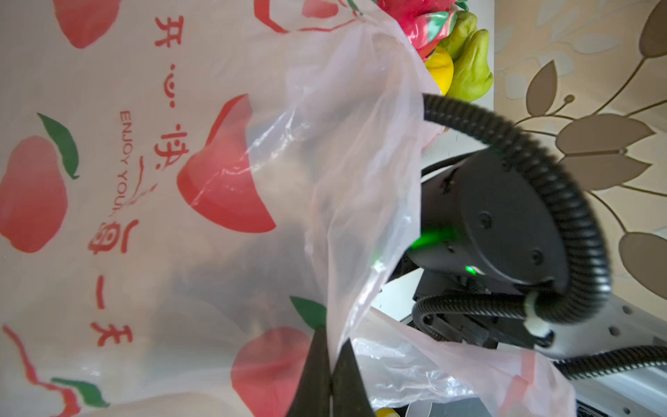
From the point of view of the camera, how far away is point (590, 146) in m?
0.523

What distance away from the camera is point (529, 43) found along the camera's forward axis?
0.594 m

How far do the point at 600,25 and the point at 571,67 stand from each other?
0.250 feet

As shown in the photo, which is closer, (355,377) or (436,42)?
(355,377)

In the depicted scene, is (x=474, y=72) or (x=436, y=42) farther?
(x=474, y=72)

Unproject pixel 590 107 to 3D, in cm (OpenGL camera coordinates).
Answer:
(57.2, 21.5, -51.8)

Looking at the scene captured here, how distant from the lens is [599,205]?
522mm

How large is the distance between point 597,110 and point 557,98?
79 millimetres

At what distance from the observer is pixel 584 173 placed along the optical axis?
1.753 feet

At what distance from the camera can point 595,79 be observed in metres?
0.510

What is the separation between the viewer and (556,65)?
1.832 ft

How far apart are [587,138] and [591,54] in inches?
6.71

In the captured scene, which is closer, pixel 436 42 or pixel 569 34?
pixel 436 42

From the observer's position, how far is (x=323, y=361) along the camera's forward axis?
74 millimetres

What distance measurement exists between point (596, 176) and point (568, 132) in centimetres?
11.0

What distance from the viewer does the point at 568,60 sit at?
54.0 cm

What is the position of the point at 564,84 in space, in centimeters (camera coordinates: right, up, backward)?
(54.4, 27.8, -54.8)
